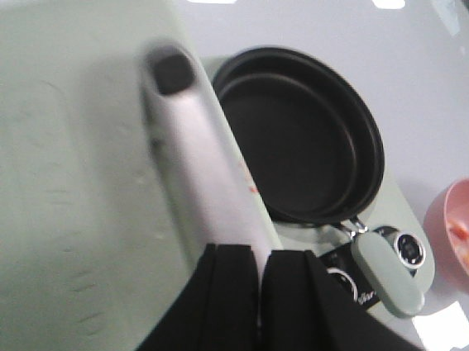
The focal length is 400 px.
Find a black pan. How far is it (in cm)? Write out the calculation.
Position in the image: (306, 131)
Opposite edges: (268, 48), (344, 219)
Apparent size = sqrt((344 - 268)^2 + (219 - 48)^2) = 187 px
True size: about 15.7 cm
Depth = focal length * true size / apparent size = 400 * 15.7 / 187 = 33.6 cm
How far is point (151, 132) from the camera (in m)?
0.206
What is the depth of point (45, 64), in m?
0.205
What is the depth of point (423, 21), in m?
0.651
